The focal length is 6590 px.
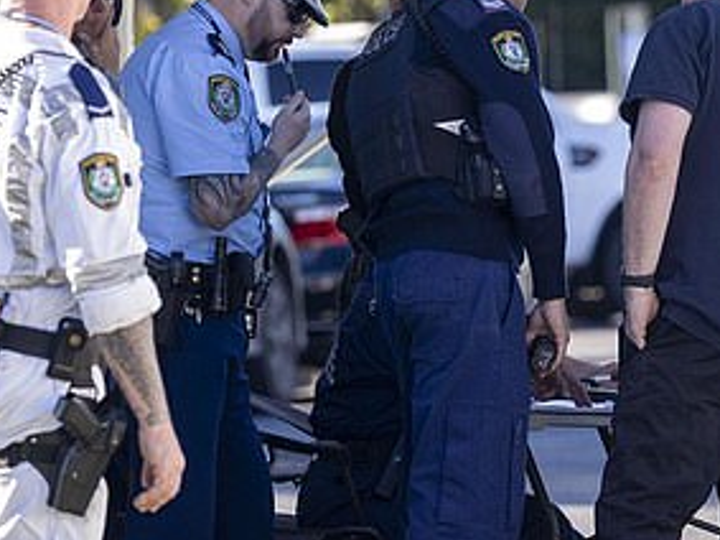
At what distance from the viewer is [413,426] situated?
47.9ft

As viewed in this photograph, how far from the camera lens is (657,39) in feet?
47.4

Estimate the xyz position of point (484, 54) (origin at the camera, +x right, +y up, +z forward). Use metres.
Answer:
(0.27, 0.47, 14.49)

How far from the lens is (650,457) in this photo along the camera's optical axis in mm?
14435

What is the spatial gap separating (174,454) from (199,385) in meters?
3.77

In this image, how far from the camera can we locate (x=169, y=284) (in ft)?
48.3

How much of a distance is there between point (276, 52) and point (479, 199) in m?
1.25

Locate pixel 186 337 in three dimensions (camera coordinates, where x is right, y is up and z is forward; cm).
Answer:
(-39, -15, 1490)

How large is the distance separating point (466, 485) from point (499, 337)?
0.34 metres

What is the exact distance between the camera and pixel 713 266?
14419 millimetres

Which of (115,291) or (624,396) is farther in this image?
(624,396)

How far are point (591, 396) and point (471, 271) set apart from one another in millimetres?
1541

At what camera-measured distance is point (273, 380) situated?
3210 cm

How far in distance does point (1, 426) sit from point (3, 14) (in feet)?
2.45

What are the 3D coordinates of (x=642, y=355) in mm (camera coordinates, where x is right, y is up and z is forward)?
(623, -188, 14514)

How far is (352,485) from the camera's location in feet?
50.8

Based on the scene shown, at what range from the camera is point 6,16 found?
1130 cm

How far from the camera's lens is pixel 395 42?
584 inches

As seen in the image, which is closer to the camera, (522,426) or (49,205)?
(49,205)

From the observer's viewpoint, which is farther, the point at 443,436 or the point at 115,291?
the point at 443,436

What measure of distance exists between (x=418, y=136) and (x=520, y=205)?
0.99ft
